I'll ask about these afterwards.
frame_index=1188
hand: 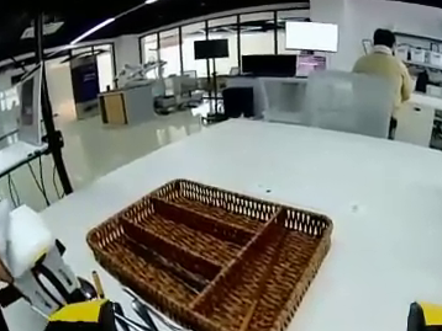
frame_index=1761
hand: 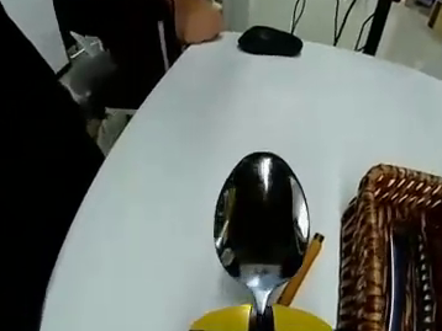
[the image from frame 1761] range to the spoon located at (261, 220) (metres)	0.12
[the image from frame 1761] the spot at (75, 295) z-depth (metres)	0.15
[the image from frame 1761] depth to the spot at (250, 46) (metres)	0.37
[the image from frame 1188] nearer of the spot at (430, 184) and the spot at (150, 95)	spot at (430, 184)
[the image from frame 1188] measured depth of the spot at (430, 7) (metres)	3.02
